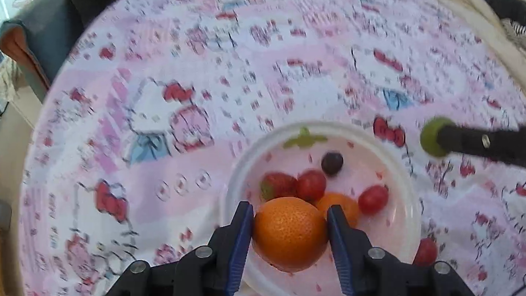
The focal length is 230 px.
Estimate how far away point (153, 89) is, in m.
0.251
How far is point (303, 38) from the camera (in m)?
0.347
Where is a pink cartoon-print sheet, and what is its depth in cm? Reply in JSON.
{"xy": [213, 81], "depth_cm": 27.1}
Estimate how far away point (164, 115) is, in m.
0.230
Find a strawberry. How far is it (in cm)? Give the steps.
Location: (276, 184)
Opposite edges: (260, 188), (295, 181)
Size in pixels = sqrt((295 - 260)**2 + (188 - 181)**2) = 36 px
Physical size ~ 3.3 cm
Depth = focal length * physical size / size in pixels = 230 * 3.3 / 36 = 21.1 cm
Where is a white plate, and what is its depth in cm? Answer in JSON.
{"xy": [405, 240], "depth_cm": 19.6}
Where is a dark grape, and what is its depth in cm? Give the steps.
Location: (332, 163)
Opposite edges: (323, 154), (339, 170)
Size in pixels = sqrt((339 - 323)**2 + (170 - 154)**2) = 23 px
Physical size ~ 2.4 cm
Depth = focal length * physical size / size in pixels = 230 * 2.4 / 23 = 24.0 cm
